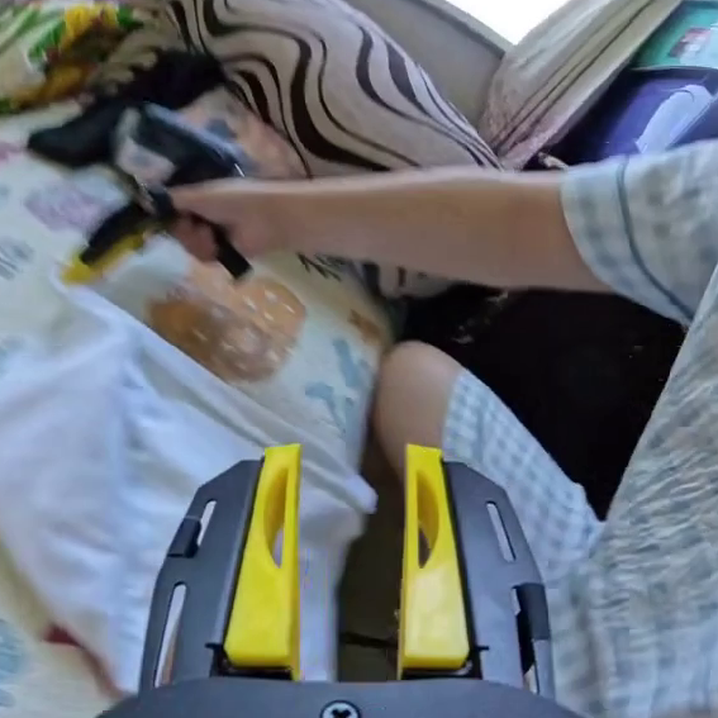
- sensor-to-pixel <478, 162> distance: 0.569 meters
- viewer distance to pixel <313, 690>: 0.038 meters
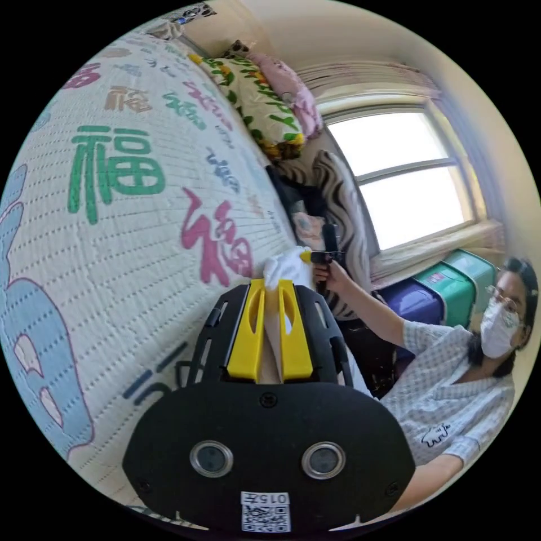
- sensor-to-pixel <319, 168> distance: 0.822 meters
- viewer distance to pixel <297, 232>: 0.629 meters
